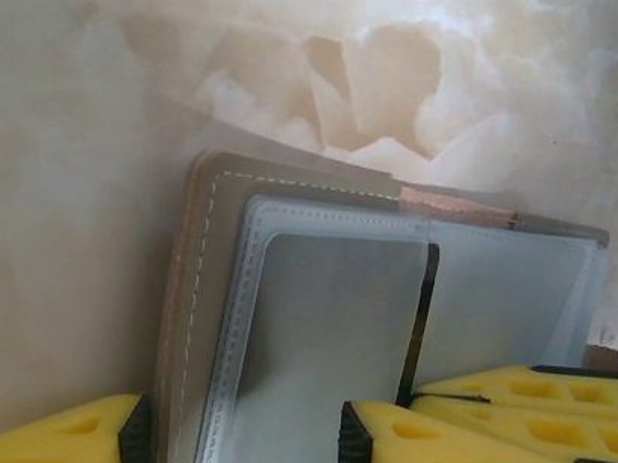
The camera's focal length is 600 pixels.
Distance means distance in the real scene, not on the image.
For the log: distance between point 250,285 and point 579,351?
5.2 in
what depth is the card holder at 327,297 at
4.4 in
